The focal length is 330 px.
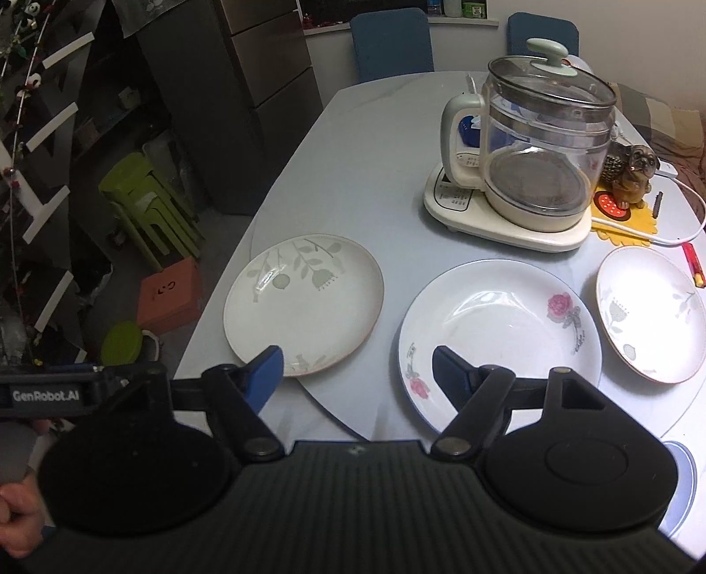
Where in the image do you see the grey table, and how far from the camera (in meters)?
[353,177], 0.542 meters

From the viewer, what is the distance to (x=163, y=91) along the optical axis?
1.230 metres

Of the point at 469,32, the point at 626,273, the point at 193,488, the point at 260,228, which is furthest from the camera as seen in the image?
the point at 469,32

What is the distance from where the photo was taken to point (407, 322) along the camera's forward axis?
12.08 inches

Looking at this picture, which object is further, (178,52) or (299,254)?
(178,52)

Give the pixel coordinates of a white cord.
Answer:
(653,239)

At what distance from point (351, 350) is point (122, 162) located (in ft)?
5.207

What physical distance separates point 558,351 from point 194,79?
61.97 inches

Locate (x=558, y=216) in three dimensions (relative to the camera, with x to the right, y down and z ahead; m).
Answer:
(0.229, -0.064, 0.322)

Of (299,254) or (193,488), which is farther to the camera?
(299,254)

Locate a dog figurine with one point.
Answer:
(631, 172)

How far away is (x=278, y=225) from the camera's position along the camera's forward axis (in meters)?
0.494

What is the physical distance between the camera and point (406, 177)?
51.6 cm

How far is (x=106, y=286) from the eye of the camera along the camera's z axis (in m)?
1.569

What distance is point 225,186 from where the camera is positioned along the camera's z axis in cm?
166.7

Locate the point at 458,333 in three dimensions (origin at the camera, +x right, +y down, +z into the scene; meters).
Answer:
(0.097, 0.059, 0.304)

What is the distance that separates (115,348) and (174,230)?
648 mm

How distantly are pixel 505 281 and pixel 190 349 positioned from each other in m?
0.405

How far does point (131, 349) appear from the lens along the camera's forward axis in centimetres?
113.3

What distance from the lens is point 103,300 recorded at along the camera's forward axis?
150.1cm
